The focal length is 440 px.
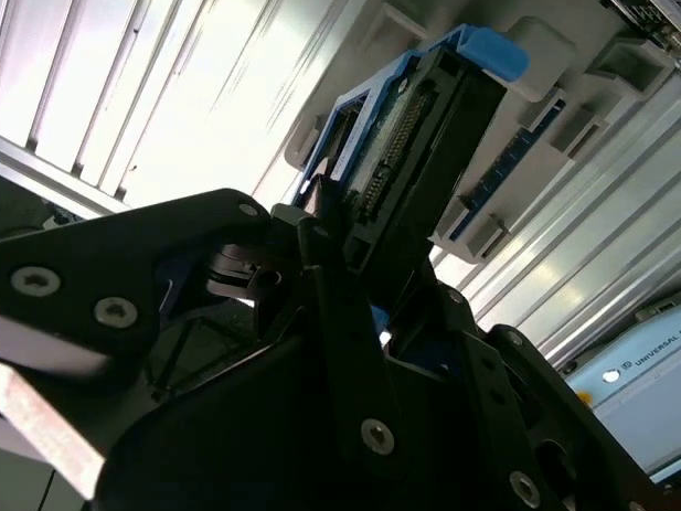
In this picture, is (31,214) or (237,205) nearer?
(237,205)

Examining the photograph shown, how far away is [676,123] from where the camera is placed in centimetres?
35.8

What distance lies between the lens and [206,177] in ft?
1.258

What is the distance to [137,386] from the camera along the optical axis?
0.069 metres

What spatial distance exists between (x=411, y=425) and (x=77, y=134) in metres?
0.394

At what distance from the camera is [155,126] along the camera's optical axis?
14.22 inches

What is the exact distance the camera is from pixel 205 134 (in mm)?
364

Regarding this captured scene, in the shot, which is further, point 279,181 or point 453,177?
point 279,181

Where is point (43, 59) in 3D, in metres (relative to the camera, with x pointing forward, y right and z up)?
(0.335, -0.233, 0.154)

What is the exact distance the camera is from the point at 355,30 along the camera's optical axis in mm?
324

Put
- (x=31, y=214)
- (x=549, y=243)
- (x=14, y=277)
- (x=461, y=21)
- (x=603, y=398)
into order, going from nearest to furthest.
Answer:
(x=14, y=277) → (x=461, y=21) → (x=549, y=243) → (x=603, y=398) → (x=31, y=214)

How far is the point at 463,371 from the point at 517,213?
331 mm

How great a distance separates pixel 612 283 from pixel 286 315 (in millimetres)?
440

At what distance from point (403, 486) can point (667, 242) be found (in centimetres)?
46.2

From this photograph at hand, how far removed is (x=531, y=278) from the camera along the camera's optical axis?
1.423ft

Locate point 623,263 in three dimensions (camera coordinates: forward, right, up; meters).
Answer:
(0.424, 0.274, -0.007)

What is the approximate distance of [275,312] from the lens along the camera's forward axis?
11.0cm

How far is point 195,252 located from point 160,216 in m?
0.010

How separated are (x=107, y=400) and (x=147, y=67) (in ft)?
1.123

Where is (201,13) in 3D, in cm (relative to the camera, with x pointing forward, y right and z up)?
(31.9, -10.3, 18.0)

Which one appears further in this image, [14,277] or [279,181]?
[279,181]

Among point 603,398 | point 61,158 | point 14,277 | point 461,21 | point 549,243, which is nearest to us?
point 14,277

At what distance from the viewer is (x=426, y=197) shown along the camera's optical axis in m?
0.120
